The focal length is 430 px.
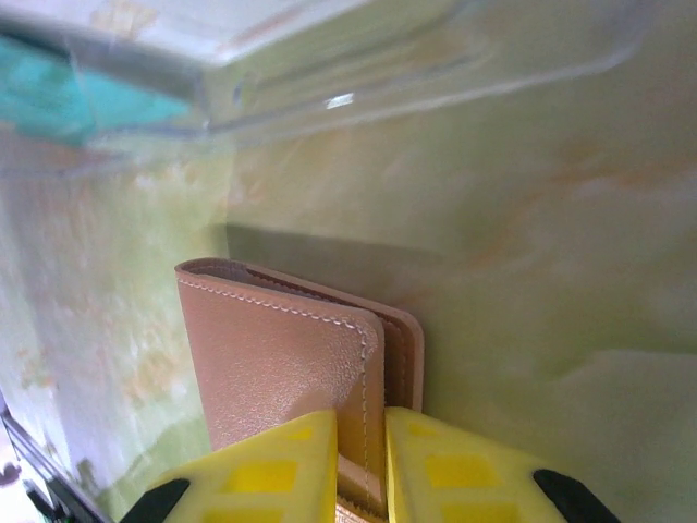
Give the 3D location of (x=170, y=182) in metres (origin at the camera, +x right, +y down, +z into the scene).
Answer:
(-0.060, -0.027, 0.141)

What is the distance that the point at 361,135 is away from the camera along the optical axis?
0.291 ft

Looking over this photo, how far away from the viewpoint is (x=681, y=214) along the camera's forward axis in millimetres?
59

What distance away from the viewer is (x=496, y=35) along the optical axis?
0.067 meters

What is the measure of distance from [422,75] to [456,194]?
0.074 feet

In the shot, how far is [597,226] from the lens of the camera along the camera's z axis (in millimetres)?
66

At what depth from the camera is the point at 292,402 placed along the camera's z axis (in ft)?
0.332

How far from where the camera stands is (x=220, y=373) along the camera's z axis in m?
0.121

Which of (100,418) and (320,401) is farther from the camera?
(100,418)

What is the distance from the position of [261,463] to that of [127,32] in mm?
87

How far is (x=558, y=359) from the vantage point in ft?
0.249

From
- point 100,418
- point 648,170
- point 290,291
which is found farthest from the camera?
point 100,418

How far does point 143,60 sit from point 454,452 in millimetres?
107

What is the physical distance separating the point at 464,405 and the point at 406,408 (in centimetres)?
1.3

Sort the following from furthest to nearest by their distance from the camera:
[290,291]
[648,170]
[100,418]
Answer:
[100,418]
[290,291]
[648,170]

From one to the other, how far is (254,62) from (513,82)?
0.204 feet

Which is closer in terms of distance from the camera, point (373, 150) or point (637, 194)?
point (637, 194)

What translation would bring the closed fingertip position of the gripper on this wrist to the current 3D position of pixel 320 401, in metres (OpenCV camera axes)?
(-0.009, -0.006, 0.001)

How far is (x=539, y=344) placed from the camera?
77 millimetres

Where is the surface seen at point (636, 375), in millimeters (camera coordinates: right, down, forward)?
(47, 18, 69)

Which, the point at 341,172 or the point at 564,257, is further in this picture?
the point at 341,172

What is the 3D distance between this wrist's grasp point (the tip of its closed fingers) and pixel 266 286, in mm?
49

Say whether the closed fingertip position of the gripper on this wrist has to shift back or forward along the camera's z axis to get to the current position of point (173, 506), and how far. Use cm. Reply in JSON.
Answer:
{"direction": "back", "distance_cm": 3.5}

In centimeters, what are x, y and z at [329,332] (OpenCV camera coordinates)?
(-0.5, 1.4, 8.7)

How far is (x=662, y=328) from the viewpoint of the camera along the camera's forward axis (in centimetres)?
6.4

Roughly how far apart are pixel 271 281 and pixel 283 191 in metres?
0.027

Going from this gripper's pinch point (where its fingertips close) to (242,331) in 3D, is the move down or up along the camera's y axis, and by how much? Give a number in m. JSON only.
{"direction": "up", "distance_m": 0.019}
